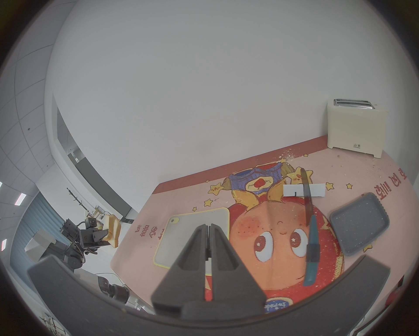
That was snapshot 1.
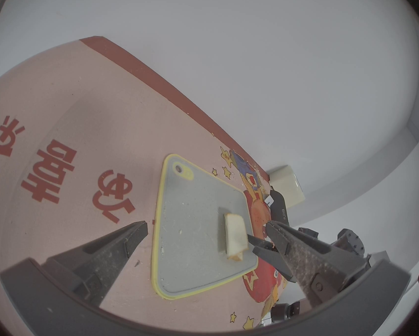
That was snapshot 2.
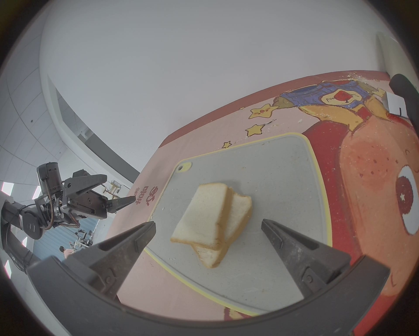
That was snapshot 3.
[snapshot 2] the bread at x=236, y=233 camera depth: 21.5 cm
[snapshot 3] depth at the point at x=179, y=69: 31.2 cm
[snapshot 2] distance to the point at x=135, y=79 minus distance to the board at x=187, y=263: 7.5 cm
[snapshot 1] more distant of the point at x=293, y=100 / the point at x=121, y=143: The point at x=121, y=143
